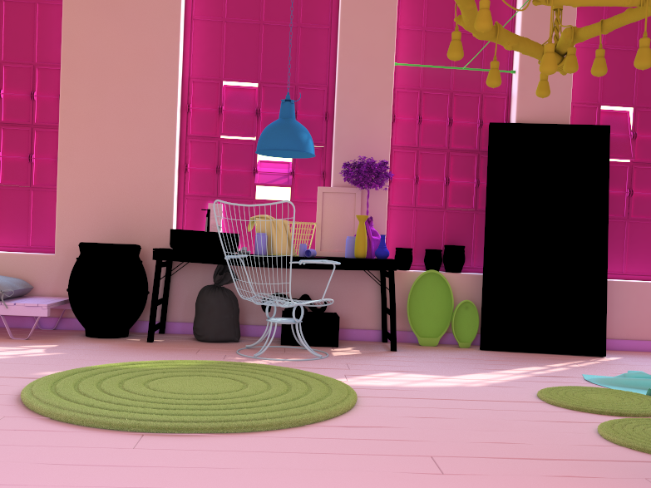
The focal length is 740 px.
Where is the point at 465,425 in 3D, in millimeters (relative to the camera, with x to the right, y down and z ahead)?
(736, 954, 3827)

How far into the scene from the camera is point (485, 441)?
3.49 metres

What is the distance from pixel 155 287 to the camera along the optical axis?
641cm

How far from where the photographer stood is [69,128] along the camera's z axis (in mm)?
7043

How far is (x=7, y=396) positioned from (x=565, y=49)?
4298mm

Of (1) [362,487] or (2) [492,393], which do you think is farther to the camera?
(2) [492,393]

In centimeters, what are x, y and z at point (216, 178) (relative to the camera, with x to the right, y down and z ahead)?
(-107, -64, 732)

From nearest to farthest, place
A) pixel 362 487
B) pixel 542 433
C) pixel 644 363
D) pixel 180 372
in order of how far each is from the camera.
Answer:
pixel 362 487 < pixel 542 433 < pixel 180 372 < pixel 644 363

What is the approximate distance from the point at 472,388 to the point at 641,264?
361cm

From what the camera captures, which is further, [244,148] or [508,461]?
[244,148]

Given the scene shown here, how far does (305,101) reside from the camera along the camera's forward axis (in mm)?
7377

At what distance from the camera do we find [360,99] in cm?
719

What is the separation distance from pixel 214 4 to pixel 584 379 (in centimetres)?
488

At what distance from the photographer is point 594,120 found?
7.53 m

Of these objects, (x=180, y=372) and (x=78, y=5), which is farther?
(x=78, y=5)

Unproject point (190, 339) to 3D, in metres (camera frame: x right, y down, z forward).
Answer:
(-1.23, 0.87, 6.71)

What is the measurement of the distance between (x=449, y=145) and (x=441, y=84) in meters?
0.61

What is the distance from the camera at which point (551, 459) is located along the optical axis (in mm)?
3240

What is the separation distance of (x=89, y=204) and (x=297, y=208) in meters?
1.98

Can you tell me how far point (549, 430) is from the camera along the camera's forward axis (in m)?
3.80

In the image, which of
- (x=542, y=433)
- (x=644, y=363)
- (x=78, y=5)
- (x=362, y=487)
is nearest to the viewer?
(x=362, y=487)

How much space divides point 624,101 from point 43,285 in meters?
6.04

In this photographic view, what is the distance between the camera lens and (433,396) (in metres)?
4.53
